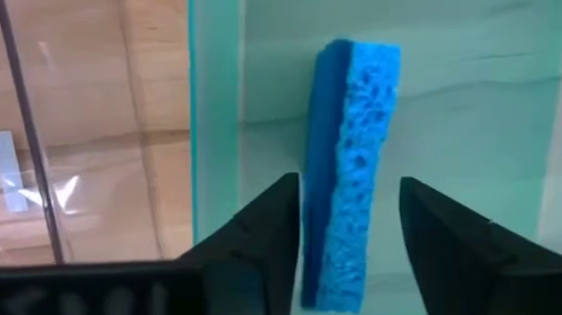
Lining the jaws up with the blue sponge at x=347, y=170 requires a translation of 0.4 centimeters to the left and 1.8 centimeters up.
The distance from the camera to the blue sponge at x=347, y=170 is 8.4 centimeters.
